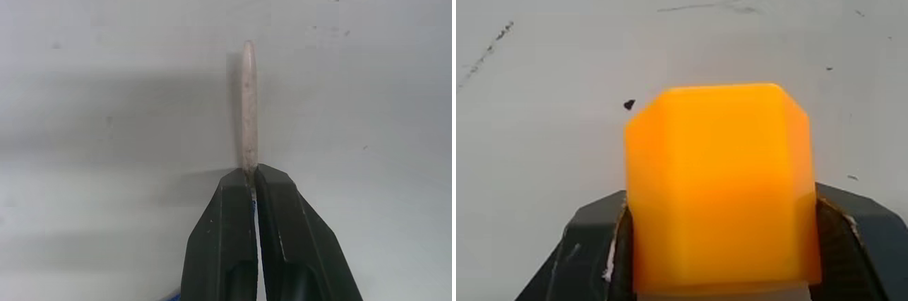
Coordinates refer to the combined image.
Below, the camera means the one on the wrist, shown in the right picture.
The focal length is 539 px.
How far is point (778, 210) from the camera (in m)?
0.080
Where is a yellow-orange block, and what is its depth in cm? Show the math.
Location: (723, 184)
Edges: (715, 86), (727, 293)
Apparent size = sqrt((727 - 715)^2 + (293 - 86)^2) = 207 px
True size ≈ 3.2 cm
Distance = focal length * true size / apparent size = 539 * 3.2 / 207 = 8.3 cm
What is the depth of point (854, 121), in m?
0.107
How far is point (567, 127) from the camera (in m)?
0.107
